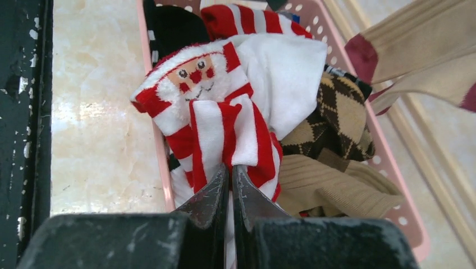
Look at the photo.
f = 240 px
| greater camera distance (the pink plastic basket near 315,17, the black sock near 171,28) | the pink plastic basket |
